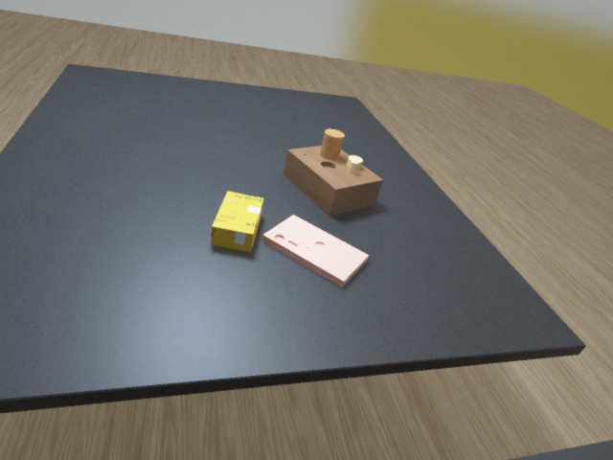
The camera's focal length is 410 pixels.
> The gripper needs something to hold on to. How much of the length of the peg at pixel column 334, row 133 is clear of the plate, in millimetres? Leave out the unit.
63
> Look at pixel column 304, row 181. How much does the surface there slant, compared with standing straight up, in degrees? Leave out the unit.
0
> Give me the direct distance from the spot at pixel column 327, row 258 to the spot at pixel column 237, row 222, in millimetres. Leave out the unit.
191
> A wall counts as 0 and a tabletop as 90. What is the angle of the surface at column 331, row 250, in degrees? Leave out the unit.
90
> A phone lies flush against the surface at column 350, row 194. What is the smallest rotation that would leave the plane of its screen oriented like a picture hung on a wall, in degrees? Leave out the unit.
0
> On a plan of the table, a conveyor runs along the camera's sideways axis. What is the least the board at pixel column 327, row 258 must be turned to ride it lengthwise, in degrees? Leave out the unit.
34
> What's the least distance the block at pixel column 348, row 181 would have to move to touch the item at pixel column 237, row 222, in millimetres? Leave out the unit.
152
